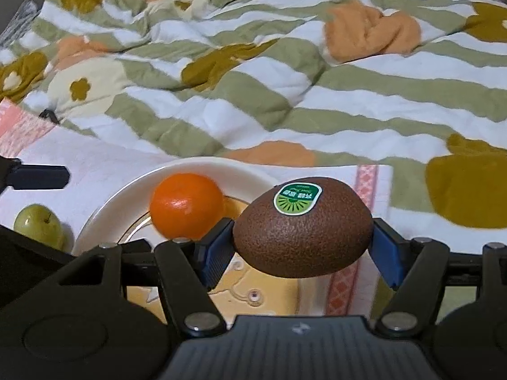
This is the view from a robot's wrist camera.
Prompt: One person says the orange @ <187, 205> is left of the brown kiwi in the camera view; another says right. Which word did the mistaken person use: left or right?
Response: right

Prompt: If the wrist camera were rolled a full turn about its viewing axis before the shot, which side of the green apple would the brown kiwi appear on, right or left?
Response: right

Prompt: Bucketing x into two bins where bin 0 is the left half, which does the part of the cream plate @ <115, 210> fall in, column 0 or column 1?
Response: column 0

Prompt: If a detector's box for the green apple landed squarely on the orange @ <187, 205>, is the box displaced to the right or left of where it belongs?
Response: right

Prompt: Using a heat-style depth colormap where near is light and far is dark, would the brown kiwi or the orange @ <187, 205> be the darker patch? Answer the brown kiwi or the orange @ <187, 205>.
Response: the orange

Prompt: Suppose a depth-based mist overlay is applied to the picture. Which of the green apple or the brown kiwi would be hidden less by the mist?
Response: the brown kiwi

